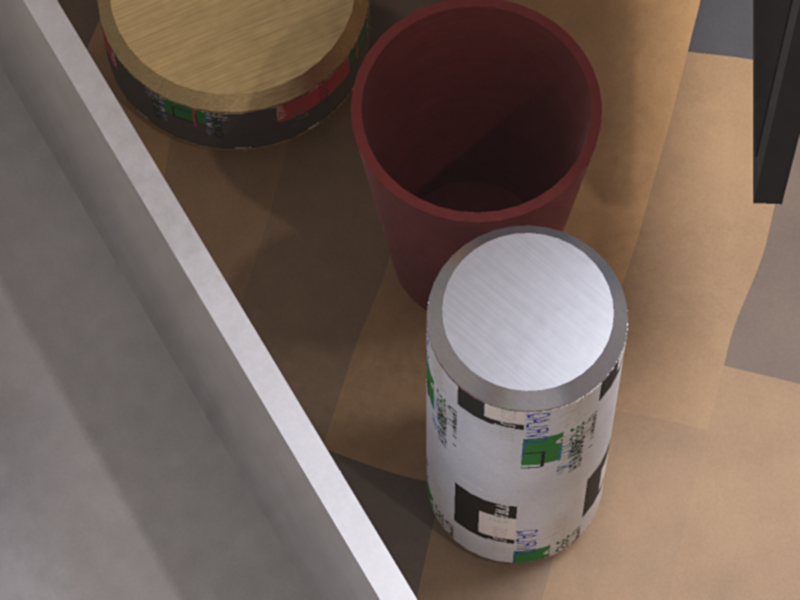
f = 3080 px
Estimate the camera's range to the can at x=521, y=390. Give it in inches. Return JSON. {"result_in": 31.5}
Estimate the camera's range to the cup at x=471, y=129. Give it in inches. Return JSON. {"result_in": 37.0}
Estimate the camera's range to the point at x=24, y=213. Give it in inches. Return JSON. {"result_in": 38.0}
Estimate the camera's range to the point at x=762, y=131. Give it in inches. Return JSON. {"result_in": 32.9}
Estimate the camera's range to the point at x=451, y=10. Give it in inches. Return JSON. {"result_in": 34.8}
